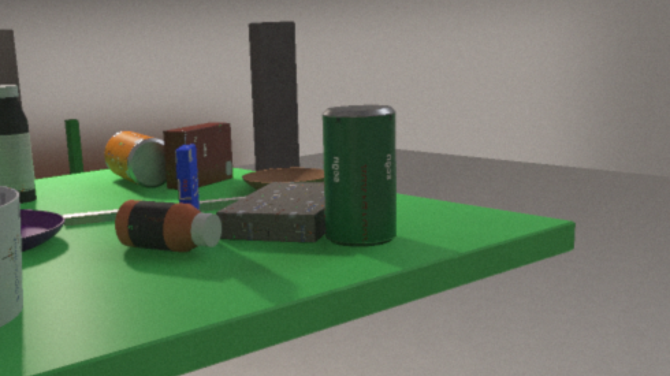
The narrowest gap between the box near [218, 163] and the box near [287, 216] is 161 mm.
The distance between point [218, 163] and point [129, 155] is 120 mm.
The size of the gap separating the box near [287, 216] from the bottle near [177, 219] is 29 mm.
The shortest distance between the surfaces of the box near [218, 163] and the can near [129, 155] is 6 mm.
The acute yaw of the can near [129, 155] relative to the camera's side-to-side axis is 60 degrees.
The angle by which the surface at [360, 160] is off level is 90 degrees.
